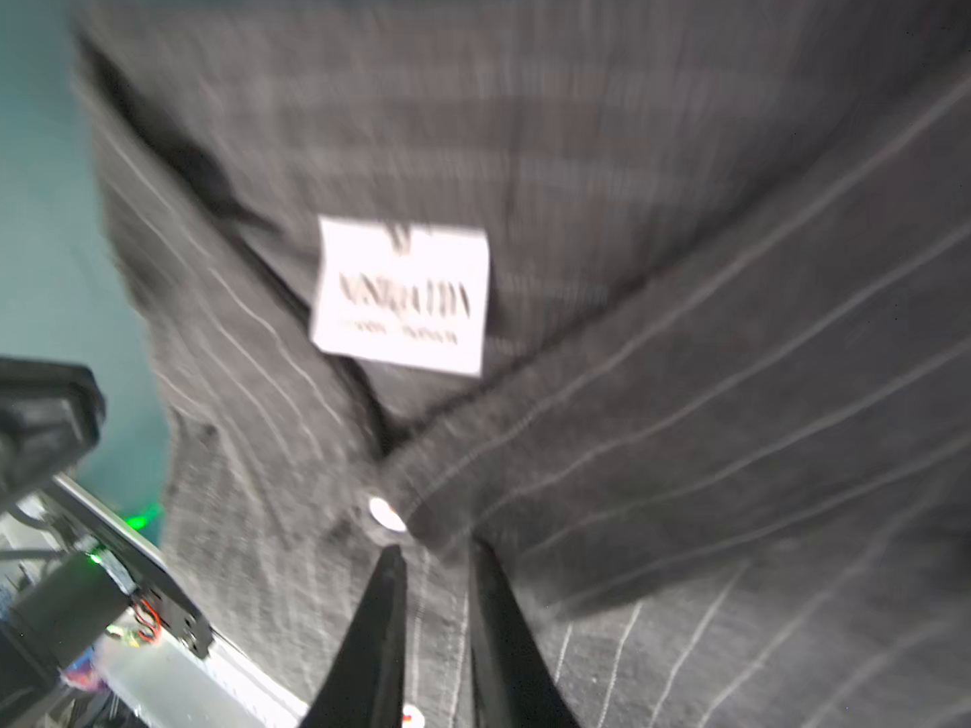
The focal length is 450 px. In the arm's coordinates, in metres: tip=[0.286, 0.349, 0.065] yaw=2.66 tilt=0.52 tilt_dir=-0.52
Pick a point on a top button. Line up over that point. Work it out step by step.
Top button: pixel (386, 514)
Where the gripper would land: (427, 557)
Offset right in the picture: about -0.011 m
Offset up in the picture: about 0.006 m
Picture right, in the arm's axes = (cos(yaw), sin(yaw)) = (cos(2.66), sin(2.66)) = (-0.886, 0.463)
Picture up, in the arm's axes = (-sin(yaw), cos(yaw)) = (-0.463, -0.886)
Move = offset right * picture right + offset up * picture up = -0.011 * (-0.886, 0.463) + 0.006 * (-0.463, -0.886) = (0.007, -0.010) m
Goal = tip + move = (0.286, 0.349) + (0.007, -0.010) = (0.293, 0.339) m
Distance to move = sqrt(0.007^2 + (-0.010)^2) = 0.012 m
Lined up already (within 0.02 m)? 0.012 < 0.02, so yes
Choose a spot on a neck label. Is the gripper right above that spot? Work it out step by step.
Neck label: pixel (401, 296)
Where the gripper would land: (427, 557)
Offset right in the picture: about -0.005 m
Offset up in the picture: about 0.056 m
Picture right, in the arm's axes = (cos(yaw), sin(yaw)) = (cos(2.66), sin(2.66)) = (-0.886, 0.463)
Picture up, in the arm's axes = (-sin(yaw), cos(yaw)) = (-0.463, -0.886)
Move = offset right * picture right + offset up * picture up = -0.005 * (-0.886, 0.463) + 0.056 * (-0.463, -0.886) = (-0.021, -0.052) m
Goal = tip + move = (0.286, 0.349) + (-0.021, -0.052) = (0.265, 0.297) m
Distance to move = sqrt((-0.021)^2 + (-0.052)^2) = 0.056 m
Lined up (within 0.02 m)? 0.056 >= 0.02, so no
